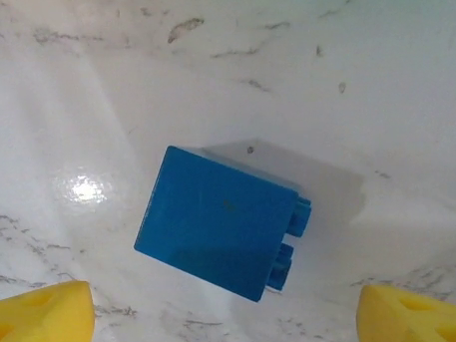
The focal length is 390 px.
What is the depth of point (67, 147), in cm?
15.1
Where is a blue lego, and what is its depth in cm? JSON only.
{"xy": [218, 219], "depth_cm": 10.6}
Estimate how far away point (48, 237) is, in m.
0.153
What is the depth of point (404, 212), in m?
0.125
